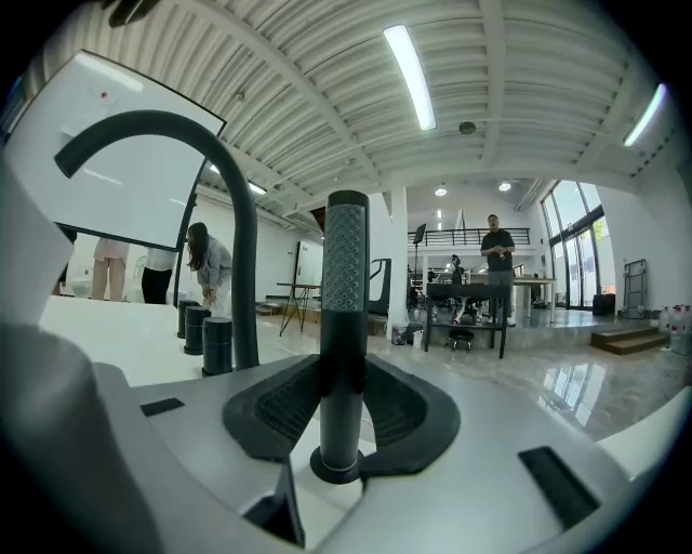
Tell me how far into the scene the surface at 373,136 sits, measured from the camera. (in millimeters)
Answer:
Around 1978 mm.
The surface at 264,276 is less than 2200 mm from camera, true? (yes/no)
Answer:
no
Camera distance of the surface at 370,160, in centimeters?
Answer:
Roughly 246.0 cm.
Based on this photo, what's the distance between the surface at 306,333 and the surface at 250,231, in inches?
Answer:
approx 100.6 in
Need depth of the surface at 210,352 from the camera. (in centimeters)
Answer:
I'd say 17.5 cm.
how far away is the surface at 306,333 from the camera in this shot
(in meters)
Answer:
That's 2.456 m.
